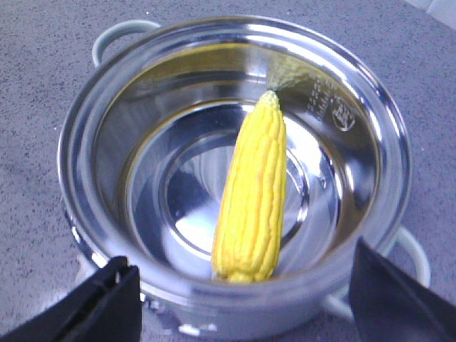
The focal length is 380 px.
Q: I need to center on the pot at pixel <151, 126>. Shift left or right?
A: The pot at pixel <151, 126> is positioned to the gripper's left.
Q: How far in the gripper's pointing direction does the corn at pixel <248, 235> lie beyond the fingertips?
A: Along the tool axis, the corn at pixel <248, 235> sits beyond the tool tip by 5.4 inches.
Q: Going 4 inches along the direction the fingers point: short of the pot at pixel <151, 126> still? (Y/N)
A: Y
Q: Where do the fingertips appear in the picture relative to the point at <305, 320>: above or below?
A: In the picture, the fingertips are above the point at <305, 320>.
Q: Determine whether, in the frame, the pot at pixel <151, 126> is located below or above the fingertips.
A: In the frame, the pot at pixel <151, 126> is above the fingertips.
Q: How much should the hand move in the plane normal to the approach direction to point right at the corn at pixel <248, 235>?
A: To center the corn at pixel <248, 235> on the tool axis, the gripper moves 0.2 inches to the right and 2.4 inches down.
